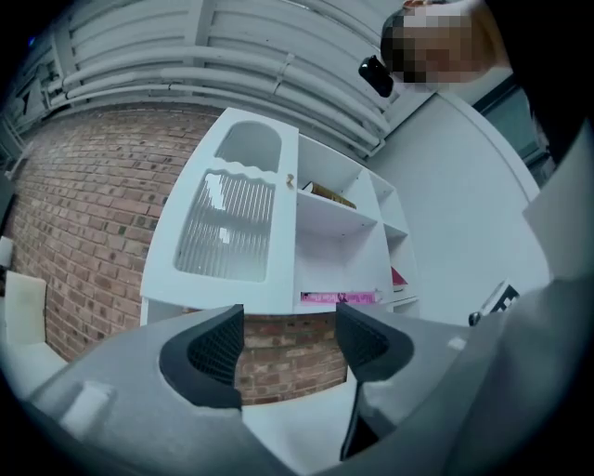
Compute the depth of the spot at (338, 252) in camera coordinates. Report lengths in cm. 70
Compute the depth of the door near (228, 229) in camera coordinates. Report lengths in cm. 28
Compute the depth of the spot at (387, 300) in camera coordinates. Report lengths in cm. 42
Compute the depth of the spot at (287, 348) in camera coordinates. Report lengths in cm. 51
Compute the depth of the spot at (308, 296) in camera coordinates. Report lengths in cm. 44
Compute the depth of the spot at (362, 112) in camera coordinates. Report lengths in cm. 81
